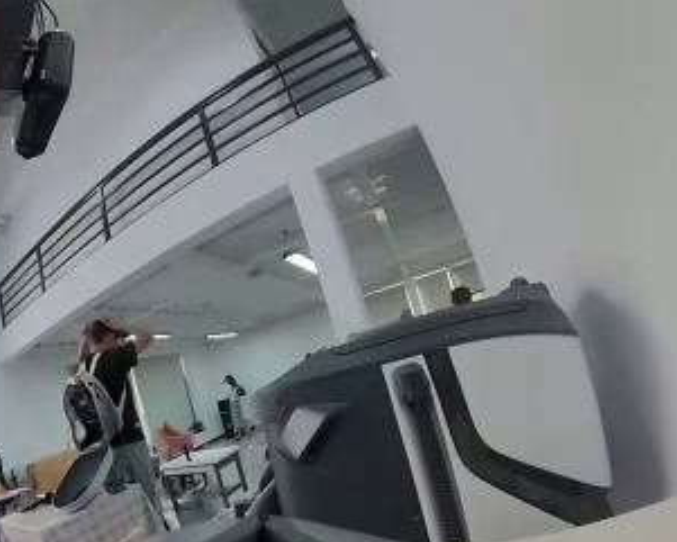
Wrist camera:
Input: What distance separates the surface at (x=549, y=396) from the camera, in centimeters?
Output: 51 cm
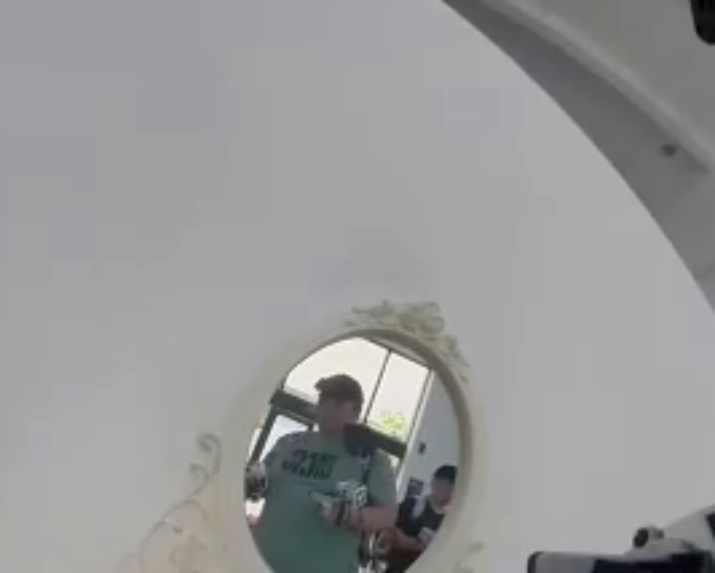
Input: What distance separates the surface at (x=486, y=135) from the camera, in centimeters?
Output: 129 cm
